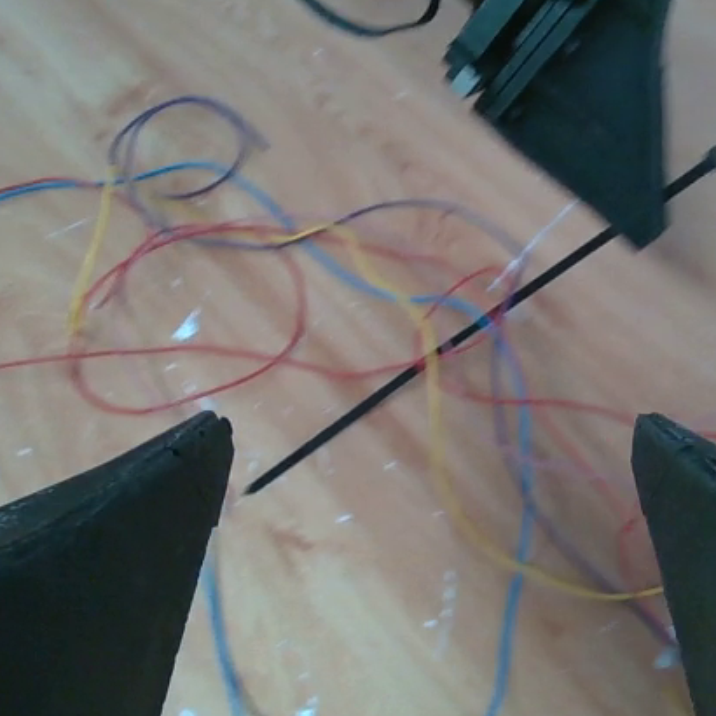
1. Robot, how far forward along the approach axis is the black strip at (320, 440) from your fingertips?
3.1 inches in the pointing direction.
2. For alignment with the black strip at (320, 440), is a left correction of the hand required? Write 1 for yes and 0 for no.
1
